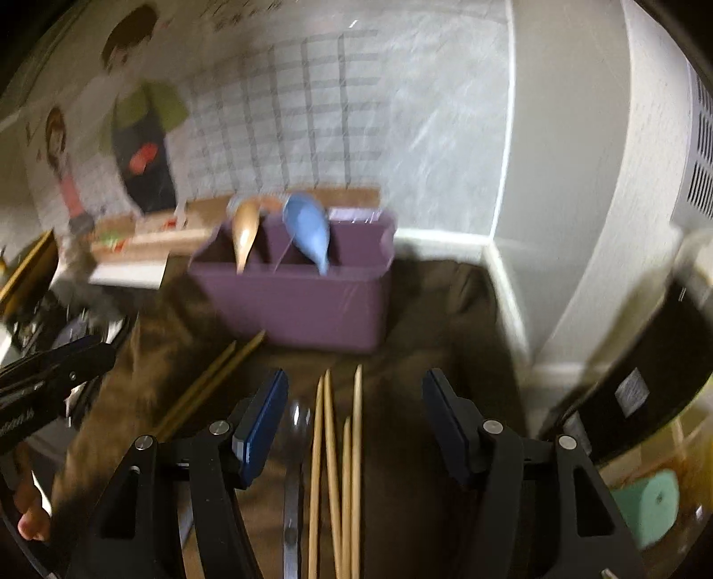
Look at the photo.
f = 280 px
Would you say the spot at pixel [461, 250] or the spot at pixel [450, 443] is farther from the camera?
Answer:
That's the spot at pixel [461, 250].
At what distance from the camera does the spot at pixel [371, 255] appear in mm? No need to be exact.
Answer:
Approximately 267 mm.
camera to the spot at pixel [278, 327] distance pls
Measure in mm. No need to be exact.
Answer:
Roughly 266 mm.
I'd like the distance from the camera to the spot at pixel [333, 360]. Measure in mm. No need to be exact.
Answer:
The spot at pixel [333, 360] sits about 266 mm away.
